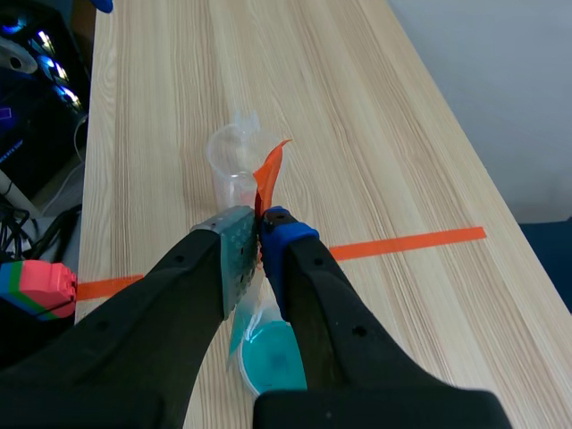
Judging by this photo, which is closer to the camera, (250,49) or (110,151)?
(110,151)

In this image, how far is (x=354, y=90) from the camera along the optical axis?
60.7cm

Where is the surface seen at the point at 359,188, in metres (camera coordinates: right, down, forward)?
(0.099, -0.035, 0.510)

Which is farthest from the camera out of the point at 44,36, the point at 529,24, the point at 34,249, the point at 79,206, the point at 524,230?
the point at 44,36

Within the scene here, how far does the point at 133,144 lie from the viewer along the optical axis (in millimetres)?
492

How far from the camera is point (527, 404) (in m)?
0.390

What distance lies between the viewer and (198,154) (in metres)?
0.499

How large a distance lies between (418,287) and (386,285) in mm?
43

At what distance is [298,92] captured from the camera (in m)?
0.586

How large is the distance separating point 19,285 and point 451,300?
488 mm

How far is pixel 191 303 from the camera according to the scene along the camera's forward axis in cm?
8.7

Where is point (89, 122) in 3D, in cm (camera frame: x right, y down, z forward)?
(-29.1, -12.9, 49.9)

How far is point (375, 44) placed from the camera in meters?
0.681

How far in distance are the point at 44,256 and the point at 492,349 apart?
2.317 feet

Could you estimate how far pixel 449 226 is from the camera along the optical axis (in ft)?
1.630

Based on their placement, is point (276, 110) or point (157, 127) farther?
point (276, 110)

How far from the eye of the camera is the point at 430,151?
0.564 metres

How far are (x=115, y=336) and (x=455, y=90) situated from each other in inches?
40.57

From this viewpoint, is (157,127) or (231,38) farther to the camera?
(231,38)

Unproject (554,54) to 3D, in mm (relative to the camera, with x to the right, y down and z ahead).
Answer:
(585, -351, 768)

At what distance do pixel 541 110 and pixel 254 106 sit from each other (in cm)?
77.0

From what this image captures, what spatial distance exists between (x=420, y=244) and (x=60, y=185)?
3.978 ft

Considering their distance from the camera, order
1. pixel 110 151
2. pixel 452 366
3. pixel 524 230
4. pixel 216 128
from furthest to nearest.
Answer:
pixel 524 230 → pixel 216 128 → pixel 110 151 → pixel 452 366
